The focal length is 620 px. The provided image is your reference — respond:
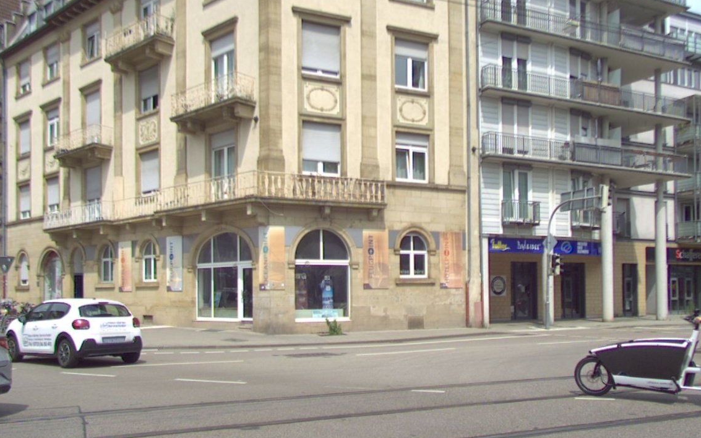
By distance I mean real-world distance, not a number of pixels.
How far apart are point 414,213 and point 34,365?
18576 mm

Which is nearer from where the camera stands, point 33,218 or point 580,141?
point 580,141

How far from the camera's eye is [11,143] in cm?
3666

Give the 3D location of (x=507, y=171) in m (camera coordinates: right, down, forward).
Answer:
(6.82, -2.01, 27.30)

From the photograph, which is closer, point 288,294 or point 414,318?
point 288,294

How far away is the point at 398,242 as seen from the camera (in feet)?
78.8

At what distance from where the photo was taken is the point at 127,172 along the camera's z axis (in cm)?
2818

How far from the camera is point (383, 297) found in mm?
23522

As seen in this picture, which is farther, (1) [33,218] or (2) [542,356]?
(1) [33,218]

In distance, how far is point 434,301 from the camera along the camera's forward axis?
963 inches

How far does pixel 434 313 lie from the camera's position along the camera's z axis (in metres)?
24.4

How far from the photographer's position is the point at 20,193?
118ft

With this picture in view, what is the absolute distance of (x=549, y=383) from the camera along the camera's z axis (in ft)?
30.3

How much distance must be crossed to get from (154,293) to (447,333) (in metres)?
12.5

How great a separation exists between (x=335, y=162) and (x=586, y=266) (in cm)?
1739

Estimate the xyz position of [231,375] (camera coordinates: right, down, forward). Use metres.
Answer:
(-2.15, 2.75, 10.92)

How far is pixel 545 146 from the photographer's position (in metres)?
28.1

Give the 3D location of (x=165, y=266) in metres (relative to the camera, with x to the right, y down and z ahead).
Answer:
(-7.75, 1.94, 25.70)

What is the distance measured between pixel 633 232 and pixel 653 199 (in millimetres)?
2580

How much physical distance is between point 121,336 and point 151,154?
52.9 feet

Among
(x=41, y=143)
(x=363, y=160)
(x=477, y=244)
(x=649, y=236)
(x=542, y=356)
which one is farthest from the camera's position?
(x=649, y=236)

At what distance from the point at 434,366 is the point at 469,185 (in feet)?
48.0

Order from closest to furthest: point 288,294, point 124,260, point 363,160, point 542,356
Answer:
point 542,356 → point 288,294 → point 363,160 → point 124,260
